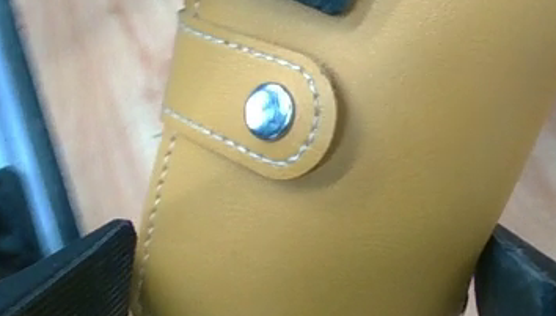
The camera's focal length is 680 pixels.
<question>Tell me the distance from the viewpoint to the card holder near (379, 91).</question>
<answer>approx. 0.108 m</answer>
<question>So how far away from us is the surface at (154, 211) in this picture?</question>
<answer>approx. 0.131 m</answer>
<question>Depth to the surface at (280, 51), please.</question>
<answer>approx. 0.110 m</answer>
<question>How much distance separates the camera from the surface at (269, 271)?</question>
<answer>approx. 0.122 m</answer>
<question>The surface at (515, 257) is how far from the camera?</question>
<answer>approx. 0.118 m</answer>
<question>closer one? the surface at (278, 40) / the surface at (66, 32)</question>
<answer>the surface at (278, 40)</answer>
